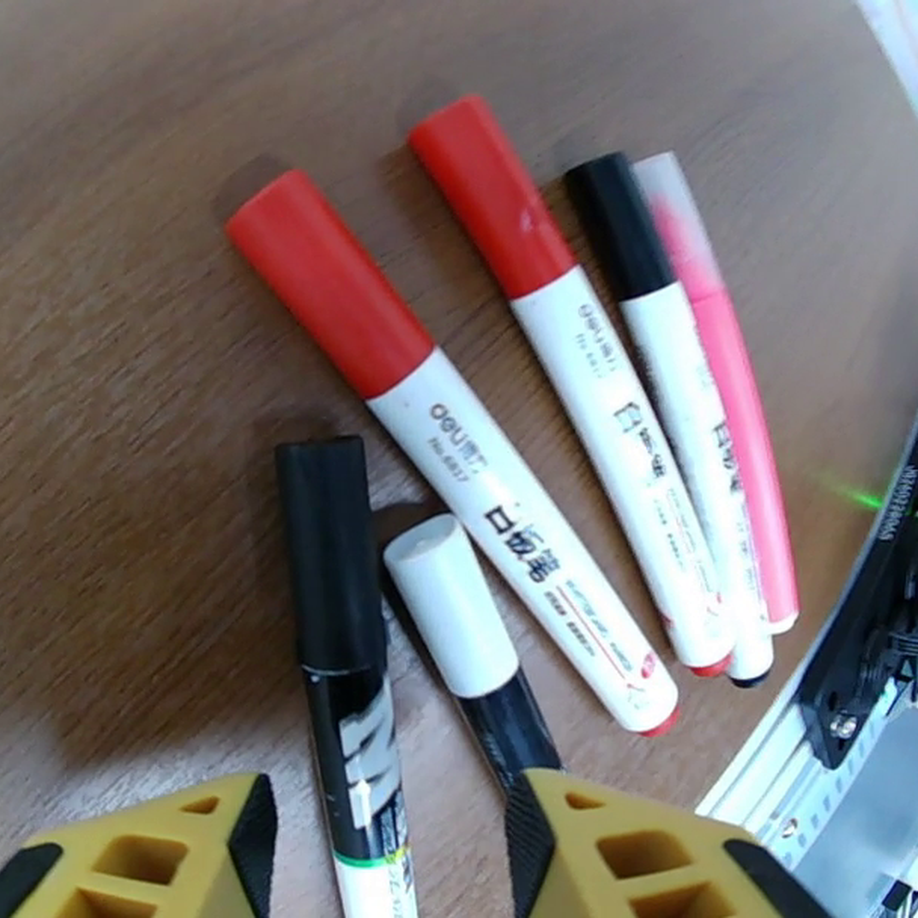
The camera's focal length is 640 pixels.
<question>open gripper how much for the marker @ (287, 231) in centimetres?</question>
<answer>1.5 centimeters or so.</answer>
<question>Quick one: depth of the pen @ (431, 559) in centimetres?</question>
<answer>Its depth is about 10.7 centimeters.</answer>
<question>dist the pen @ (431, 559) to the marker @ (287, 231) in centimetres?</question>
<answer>The distance is about 5.8 centimeters.</answer>
